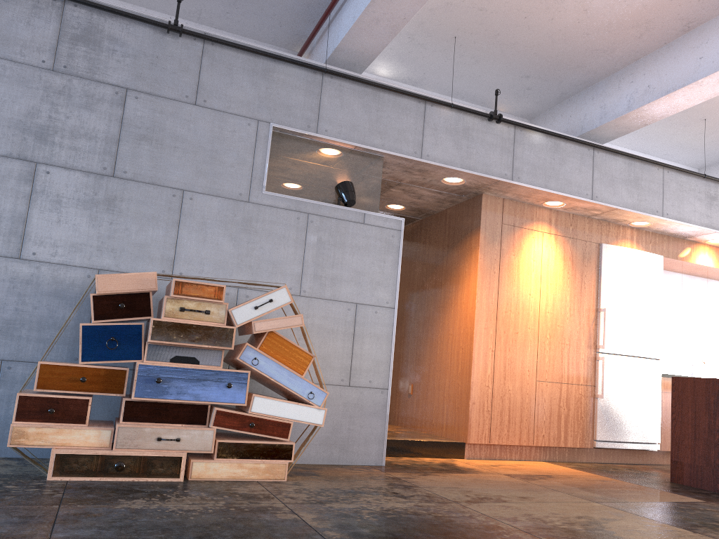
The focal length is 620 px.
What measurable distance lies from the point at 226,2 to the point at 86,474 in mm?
4193

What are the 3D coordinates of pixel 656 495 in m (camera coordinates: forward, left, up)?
(4.84, -2.11, -1.65)

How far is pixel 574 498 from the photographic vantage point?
4.37m

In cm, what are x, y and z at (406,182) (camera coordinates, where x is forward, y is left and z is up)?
(634, -21, 103)

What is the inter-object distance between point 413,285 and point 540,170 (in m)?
2.24

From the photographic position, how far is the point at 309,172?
534cm

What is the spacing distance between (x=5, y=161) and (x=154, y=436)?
2221 mm

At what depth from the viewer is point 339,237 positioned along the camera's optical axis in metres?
5.27

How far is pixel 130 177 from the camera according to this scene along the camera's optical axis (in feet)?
15.2

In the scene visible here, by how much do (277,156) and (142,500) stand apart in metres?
3.00

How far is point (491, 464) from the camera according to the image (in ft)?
19.2

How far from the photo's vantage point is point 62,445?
3.64 metres

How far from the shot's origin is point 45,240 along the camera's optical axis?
4.36 meters

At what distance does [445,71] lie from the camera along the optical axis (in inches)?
259

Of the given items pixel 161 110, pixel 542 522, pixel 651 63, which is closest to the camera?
pixel 542 522

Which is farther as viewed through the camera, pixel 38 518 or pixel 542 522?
pixel 542 522

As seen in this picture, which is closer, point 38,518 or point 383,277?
point 38,518

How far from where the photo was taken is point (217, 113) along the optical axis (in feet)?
16.3

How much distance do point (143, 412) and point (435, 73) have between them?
4.57m

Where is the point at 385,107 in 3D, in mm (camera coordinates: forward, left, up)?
(5585, 9, 1582)

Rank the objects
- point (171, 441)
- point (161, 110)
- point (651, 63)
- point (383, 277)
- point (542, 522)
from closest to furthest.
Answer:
1. point (542, 522)
2. point (171, 441)
3. point (161, 110)
4. point (383, 277)
5. point (651, 63)

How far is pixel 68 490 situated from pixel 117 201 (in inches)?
84.9
